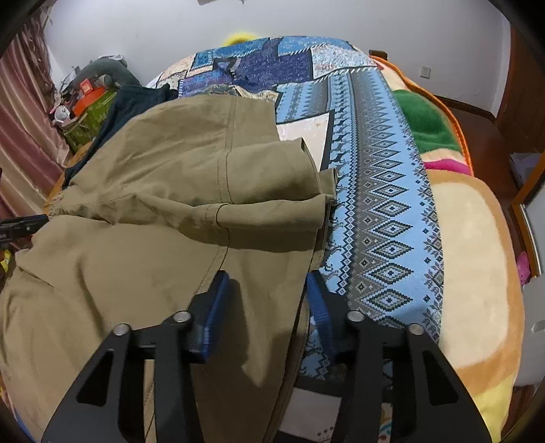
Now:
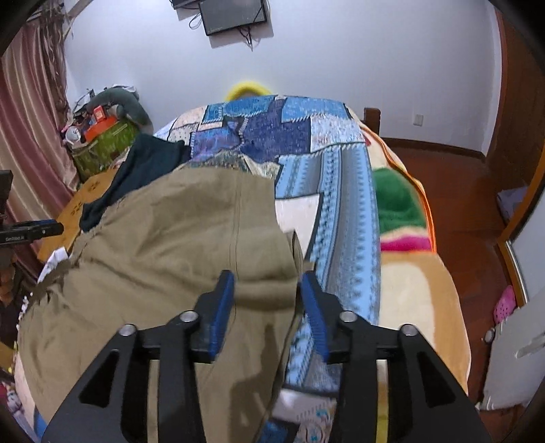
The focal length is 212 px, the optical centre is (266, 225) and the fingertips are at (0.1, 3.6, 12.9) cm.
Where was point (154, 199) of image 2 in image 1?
[127, 129]
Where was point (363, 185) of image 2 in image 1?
[383, 99]
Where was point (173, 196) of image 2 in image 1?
[151, 119]
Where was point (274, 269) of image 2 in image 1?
[283, 180]
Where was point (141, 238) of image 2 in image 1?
[108, 168]
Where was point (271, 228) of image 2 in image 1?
[274, 142]
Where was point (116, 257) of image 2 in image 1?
[86, 200]
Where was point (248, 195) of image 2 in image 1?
[244, 117]
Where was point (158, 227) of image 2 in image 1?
[130, 152]
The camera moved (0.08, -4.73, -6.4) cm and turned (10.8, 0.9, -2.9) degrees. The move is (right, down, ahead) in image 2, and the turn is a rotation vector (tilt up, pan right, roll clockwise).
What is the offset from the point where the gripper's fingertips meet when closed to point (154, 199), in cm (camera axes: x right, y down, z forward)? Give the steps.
Match in image 1: (127, 129)
Lens distortion: too large to triangulate
Estimated depth ≈ 26.8 cm
Right of the camera ≈ -16.0 cm
Down from the camera ≈ -3.7 cm
Offset = (right, down, depth) - fingertips = (-16.0, -3.7, 26.8) - (0.1, 3.6, 12.9) = (-16.1, -7.3, 13.9) cm
Would closing now pinch that exact spot? no
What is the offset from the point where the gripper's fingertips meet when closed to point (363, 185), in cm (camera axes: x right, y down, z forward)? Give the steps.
Match in image 1: (383, 99)
Lens distortion: too large to triangulate
Estimated depth ≈ 29.3 cm
Right of the camera ≈ 14.8 cm
Down from the camera ≈ -6.0 cm
Offset = (right, down, depth) - fingertips = (14.8, -6.0, 29.3) - (0.1, 3.6, 12.9) = (14.7, -9.6, 16.4) cm
Would closing now pinch that exact spot? no
